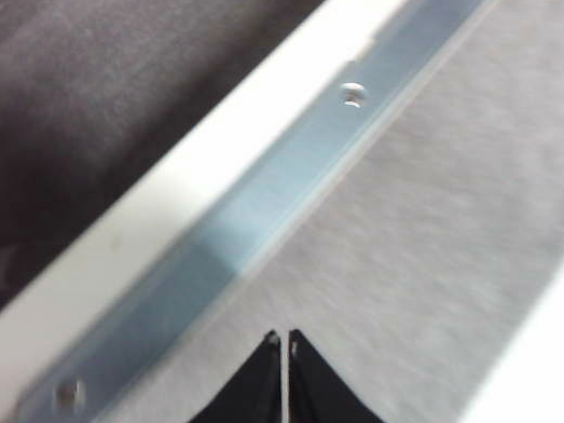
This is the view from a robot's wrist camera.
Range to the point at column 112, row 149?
177 millimetres
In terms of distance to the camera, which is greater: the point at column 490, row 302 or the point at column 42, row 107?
the point at column 490, row 302
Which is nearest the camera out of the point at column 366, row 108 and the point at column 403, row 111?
the point at column 366, row 108
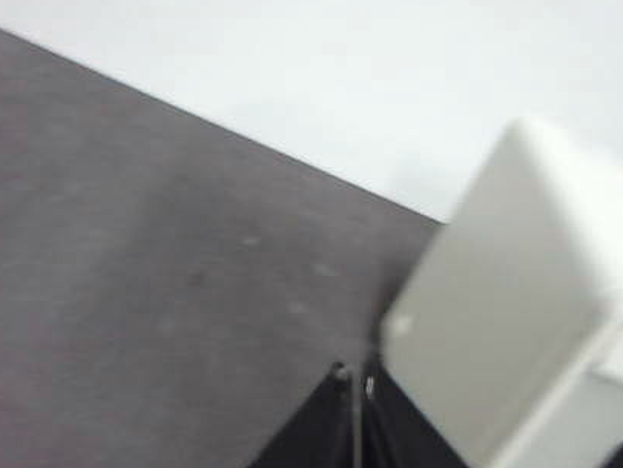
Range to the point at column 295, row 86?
703 millimetres
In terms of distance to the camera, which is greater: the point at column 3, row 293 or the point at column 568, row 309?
the point at column 3, row 293
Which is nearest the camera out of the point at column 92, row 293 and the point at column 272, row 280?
the point at column 92, row 293
